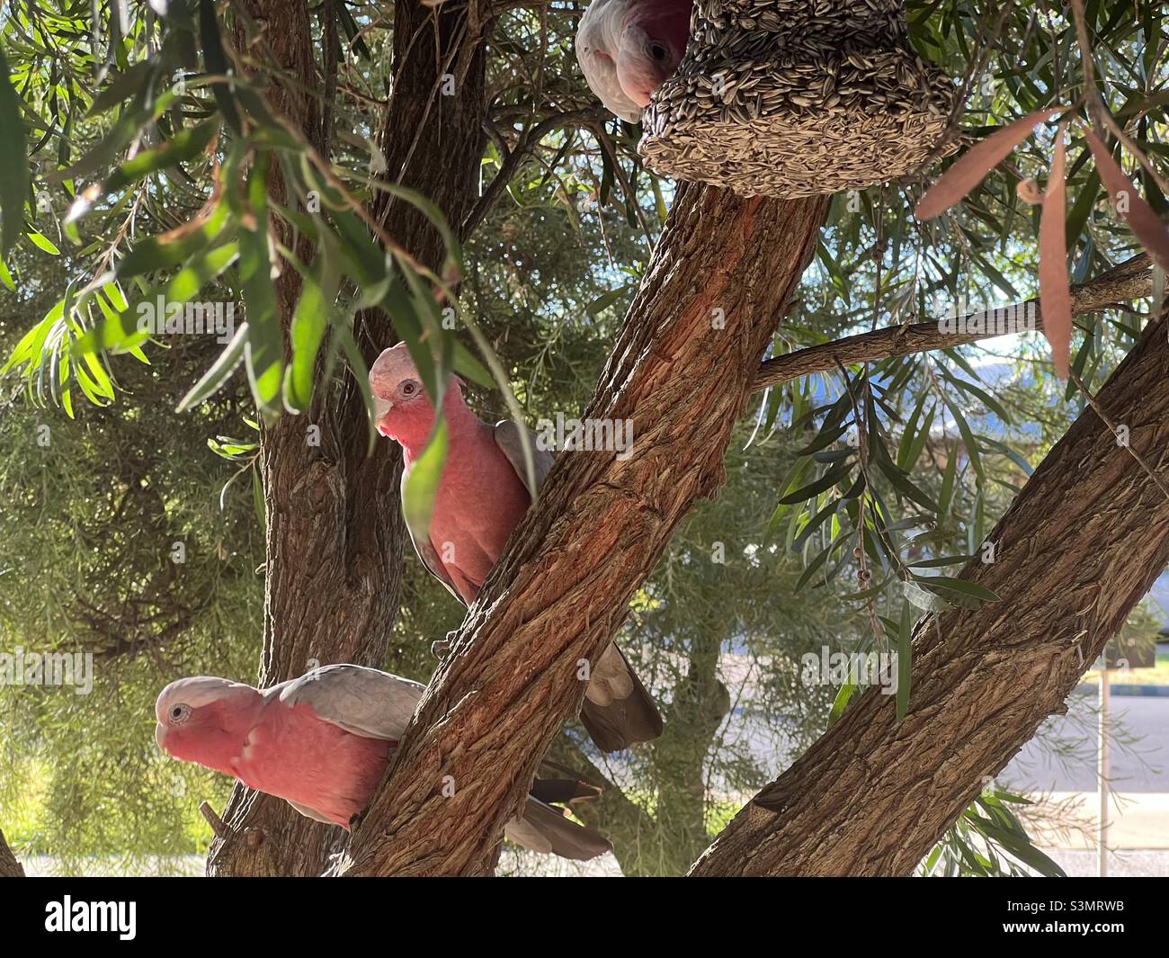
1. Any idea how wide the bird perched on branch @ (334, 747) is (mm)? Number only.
110
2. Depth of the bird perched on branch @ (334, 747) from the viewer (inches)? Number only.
47.7
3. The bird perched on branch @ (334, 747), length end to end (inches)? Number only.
13.0
